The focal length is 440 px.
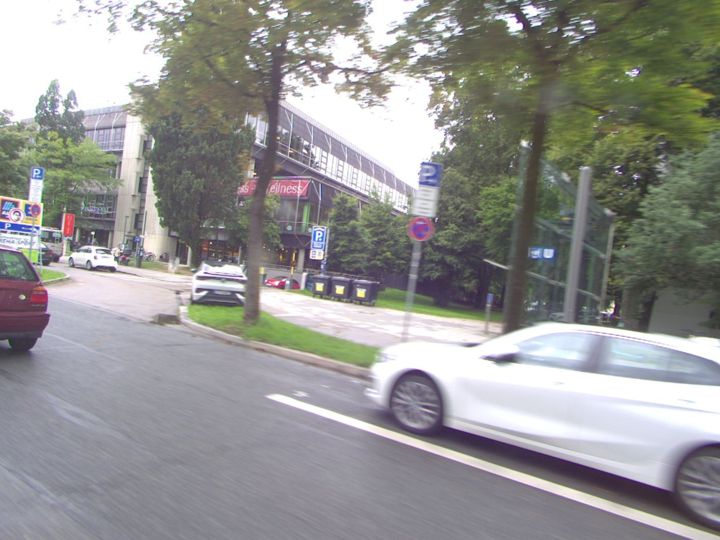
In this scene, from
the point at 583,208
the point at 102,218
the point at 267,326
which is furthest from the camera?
the point at 102,218

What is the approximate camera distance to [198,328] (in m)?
10.3

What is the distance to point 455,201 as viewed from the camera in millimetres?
35841

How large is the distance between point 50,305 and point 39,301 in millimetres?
169

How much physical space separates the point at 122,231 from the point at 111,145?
11.8m

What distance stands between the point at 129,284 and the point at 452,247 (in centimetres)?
2461

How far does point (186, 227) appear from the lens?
36.0m

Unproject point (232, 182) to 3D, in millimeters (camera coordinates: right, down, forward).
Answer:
(-10294, -6791, 35947)

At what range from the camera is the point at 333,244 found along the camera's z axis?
1212 inches

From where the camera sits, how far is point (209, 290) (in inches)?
558

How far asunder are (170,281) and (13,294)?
23341mm

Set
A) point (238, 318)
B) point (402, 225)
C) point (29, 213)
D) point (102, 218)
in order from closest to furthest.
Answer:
point (238, 318) → point (29, 213) → point (402, 225) → point (102, 218)

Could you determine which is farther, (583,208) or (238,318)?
(583,208)

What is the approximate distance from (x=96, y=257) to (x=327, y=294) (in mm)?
15390

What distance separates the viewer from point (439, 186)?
808cm

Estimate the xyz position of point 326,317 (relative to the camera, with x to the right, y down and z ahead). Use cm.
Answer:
(-117, 163, 1568)

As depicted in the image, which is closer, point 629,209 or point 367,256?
point 629,209

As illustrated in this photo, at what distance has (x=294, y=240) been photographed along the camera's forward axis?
42471mm

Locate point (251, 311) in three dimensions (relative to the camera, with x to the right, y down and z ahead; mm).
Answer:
(-2544, 925, 10349)

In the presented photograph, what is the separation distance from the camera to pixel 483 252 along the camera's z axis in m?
36.6

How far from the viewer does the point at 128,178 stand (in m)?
54.2

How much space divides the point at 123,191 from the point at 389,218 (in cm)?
3662

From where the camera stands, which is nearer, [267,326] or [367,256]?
[267,326]
